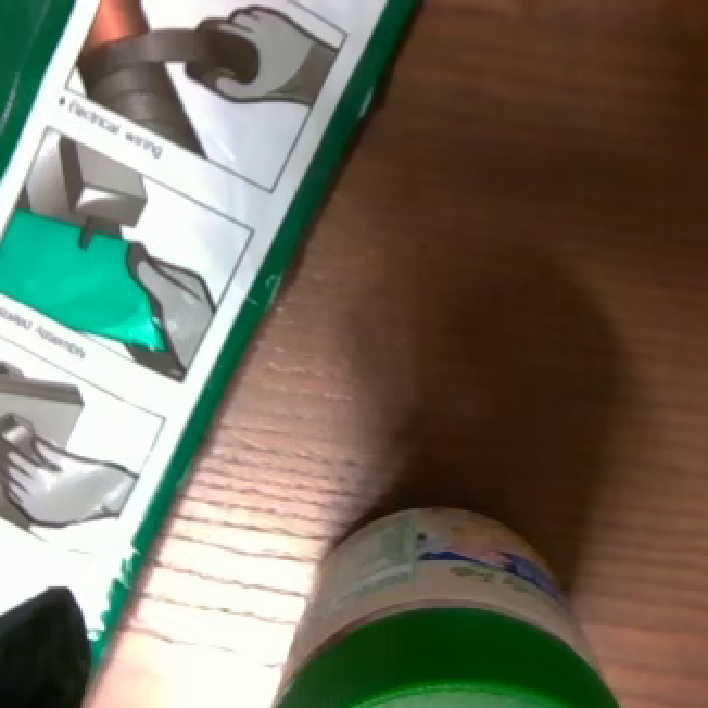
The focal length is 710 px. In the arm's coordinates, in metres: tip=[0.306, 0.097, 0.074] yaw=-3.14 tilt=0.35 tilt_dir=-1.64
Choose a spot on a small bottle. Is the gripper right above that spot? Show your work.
Small bottle: at (444, 654)
Spot straight below the gripper: (420, 551)
Offset right in the image ≈ 0.003 m
Offset up in the image ≈ -0.006 m
Image right, in the arm's axes = (cos(yaw), sin(yaw)) = (cos(-3.14), sin(-3.14)) = (-1.000, -0.002)
Image up, in the arm's axes = (-sin(yaw), cos(yaw)) = (0.002, -1.000)
Move = offset right * image right + offset up * image up = 0.003 * (-1.000, -0.002) + (-0.006) * (0.002, -1.000) = (-0.003, 0.006) m
Target = tip + move = (0.306, 0.097) + (-0.003, 0.006) = (0.303, 0.103) m
Length of the move = sqrt((-0.003)^2 + 0.006^2) = 0.007 m
Lined up (within 0.02 m)? 0.007 < 0.02, so yes
